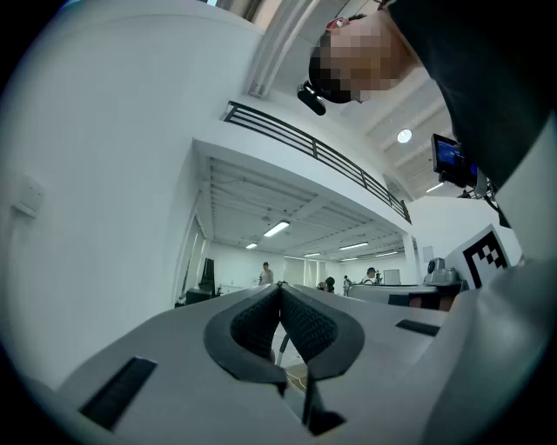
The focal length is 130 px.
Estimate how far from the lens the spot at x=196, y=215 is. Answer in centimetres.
Approx. 266.6 centimetres.
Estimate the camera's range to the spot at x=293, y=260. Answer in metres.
Approx. 6.092 metres.
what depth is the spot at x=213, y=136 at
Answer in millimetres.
Approx. 1184 millimetres.
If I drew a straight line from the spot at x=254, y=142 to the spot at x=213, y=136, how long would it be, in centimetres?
Approx. 46.6 centimetres.
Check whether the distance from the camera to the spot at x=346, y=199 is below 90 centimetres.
No.
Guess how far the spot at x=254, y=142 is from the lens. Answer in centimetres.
Approx. 139.4 centimetres.
